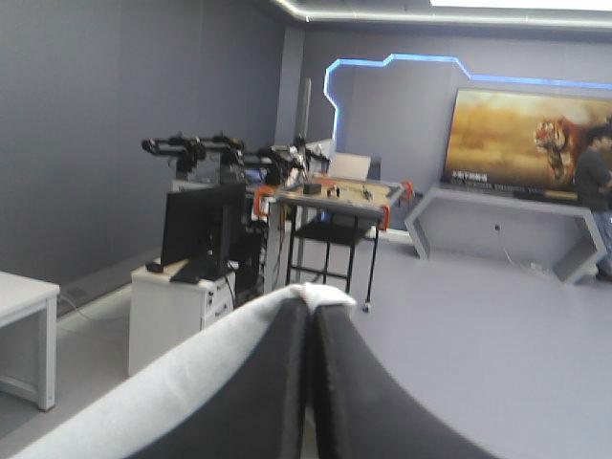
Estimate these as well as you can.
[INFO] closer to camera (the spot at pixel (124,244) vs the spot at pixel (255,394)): The spot at pixel (255,394)
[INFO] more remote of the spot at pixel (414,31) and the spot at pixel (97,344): The spot at pixel (414,31)
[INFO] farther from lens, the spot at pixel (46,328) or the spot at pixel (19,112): The spot at pixel (19,112)
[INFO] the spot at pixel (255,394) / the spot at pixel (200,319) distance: 2.23 meters
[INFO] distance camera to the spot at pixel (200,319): 2.20 meters
